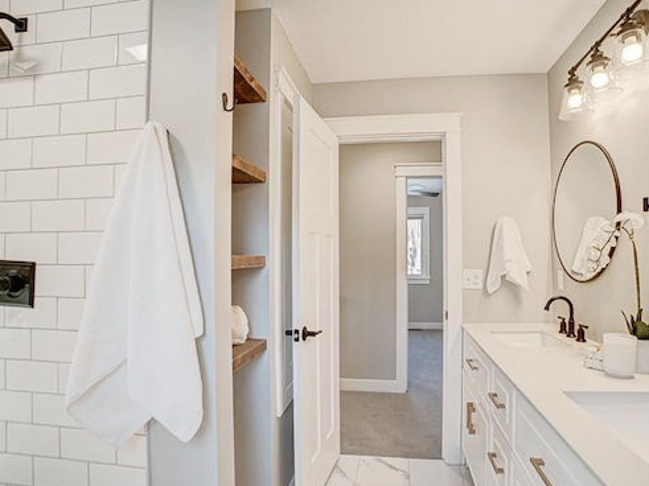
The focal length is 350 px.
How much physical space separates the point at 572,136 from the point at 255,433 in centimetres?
228

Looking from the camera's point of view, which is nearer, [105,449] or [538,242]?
[105,449]

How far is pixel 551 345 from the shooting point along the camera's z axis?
5.84ft

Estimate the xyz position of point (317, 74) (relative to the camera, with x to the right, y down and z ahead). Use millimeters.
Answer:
(-30, -1105, 2339)

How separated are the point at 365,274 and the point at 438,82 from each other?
1.89 metres

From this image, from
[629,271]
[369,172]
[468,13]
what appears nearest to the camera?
[629,271]

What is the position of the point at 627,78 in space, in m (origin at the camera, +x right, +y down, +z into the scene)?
(1.29, -0.70, 1.39)

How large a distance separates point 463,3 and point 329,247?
142 centimetres

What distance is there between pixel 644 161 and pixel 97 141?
6.39 ft

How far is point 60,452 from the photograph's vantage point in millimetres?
1120

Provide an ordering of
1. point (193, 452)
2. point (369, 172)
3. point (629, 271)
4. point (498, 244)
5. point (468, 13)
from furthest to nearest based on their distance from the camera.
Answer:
point (369, 172) > point (498, 244) > point (468, 13) > point (629, 271) > point (193, 452)

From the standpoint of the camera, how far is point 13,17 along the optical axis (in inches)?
45.9

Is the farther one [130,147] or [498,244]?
[498,244]

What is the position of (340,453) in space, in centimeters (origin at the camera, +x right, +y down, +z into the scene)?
(12, 143, 238)

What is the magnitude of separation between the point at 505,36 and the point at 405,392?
9.94 feet

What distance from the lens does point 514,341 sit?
1927mm

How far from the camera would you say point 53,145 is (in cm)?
115

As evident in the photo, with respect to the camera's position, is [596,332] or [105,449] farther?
[596,332]

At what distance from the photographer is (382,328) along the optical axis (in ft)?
11.4

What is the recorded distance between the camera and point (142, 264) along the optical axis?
0.96 metres

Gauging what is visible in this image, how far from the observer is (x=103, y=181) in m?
1.11

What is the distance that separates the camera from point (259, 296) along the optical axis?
168 cm

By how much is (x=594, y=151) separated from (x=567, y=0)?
0.71 metres
